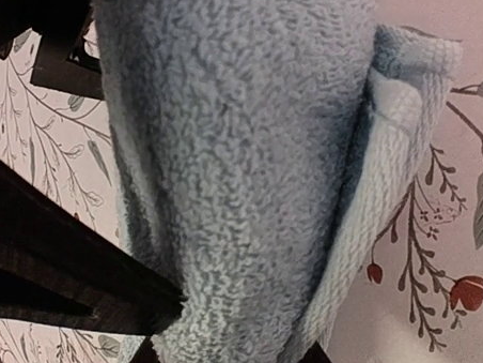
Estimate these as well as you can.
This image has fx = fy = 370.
Determine the left-right offset of the towel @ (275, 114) from the fingertips. I need it in cm.
Answer: Right: 0.8cm.
How far off is the towel from whoever took this picture?
A. 6.6cm
B. 12.5cm
Answer: A
How far is the towel displaced vertically from the end effector's aim, in the end effector frame?
A. down: 6.2cm
B. up: 6.2cm
Answer: B
